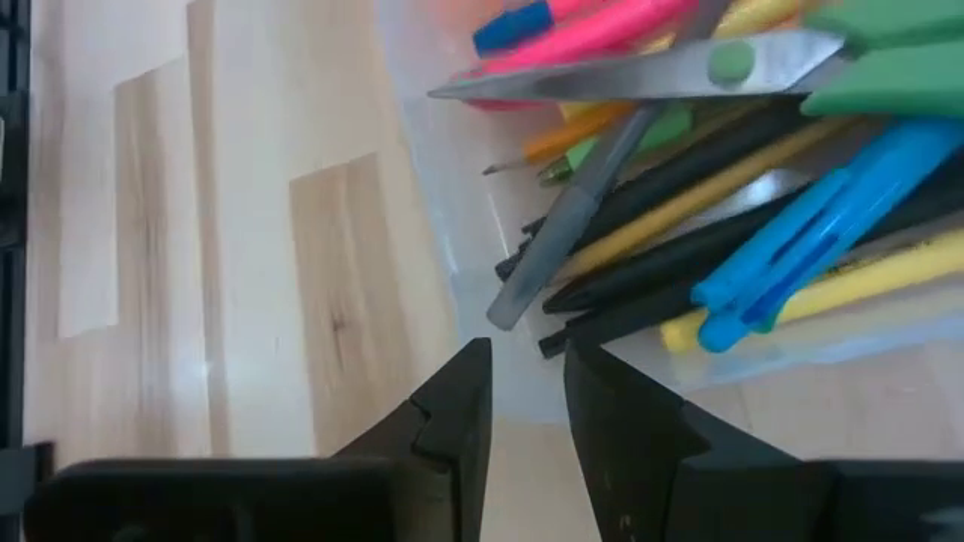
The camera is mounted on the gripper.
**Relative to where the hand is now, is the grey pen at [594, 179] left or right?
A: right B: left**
A

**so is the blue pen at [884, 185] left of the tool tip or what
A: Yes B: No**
B

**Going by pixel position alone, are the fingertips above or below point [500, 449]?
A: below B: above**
B

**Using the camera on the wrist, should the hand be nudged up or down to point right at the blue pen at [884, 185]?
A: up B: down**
A

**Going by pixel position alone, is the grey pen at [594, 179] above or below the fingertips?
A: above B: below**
A

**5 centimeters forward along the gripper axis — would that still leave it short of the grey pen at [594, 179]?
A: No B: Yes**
A

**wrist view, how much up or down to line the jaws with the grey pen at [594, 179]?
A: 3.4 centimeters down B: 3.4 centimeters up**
B

